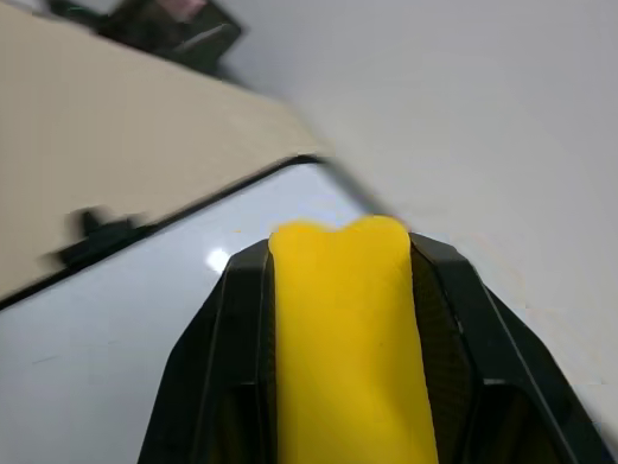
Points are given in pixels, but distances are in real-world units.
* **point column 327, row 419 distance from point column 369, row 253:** 3.3 cm
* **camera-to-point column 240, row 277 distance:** 8.1 cm
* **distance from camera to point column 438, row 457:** 7.3 cm
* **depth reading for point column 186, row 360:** 6.5 cm
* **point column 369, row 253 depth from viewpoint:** 9.5 cm
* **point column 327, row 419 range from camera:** 7.7 cm
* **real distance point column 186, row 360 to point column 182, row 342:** 0.4 cm
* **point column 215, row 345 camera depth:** 6.5 cm
